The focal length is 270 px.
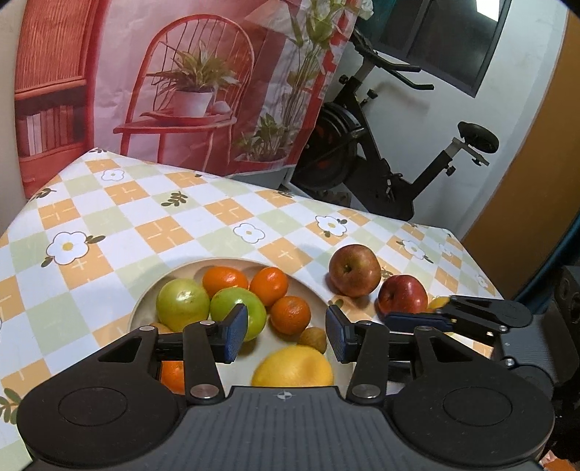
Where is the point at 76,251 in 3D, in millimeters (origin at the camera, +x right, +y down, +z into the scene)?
(-233, 15, 233)

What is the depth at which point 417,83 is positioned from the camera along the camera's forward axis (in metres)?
1.22

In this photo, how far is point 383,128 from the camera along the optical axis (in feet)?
4.70

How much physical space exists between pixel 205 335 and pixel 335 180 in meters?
1.40

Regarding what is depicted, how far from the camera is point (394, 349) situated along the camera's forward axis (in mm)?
90

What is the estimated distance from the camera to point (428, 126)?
1.27 meters

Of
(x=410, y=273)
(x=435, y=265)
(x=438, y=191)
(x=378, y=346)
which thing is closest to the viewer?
(x=378, y=346)

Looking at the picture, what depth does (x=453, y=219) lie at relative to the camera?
1.34 m

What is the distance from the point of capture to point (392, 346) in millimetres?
90

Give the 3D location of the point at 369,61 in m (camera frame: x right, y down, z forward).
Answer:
(0.385, -0.845, 1.090)

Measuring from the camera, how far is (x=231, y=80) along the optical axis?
77.7cm

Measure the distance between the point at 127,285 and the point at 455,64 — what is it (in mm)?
1758

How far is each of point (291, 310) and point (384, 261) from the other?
9.32 inches

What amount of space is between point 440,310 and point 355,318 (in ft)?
0.40

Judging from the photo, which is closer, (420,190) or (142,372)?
(142,372)

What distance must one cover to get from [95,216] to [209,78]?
2.042 ft

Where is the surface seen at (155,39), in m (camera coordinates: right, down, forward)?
(-0.332, -0.497, 0.494)

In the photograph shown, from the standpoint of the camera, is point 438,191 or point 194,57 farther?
point 438,191

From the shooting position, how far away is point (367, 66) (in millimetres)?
1114

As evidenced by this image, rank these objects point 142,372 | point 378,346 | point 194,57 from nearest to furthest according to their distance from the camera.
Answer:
1. point 142,372
2. point 378,346
3. point 194,57

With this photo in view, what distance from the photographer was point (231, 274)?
248 mm

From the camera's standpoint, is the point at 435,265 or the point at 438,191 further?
the point at 438,191

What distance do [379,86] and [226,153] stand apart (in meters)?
1.01
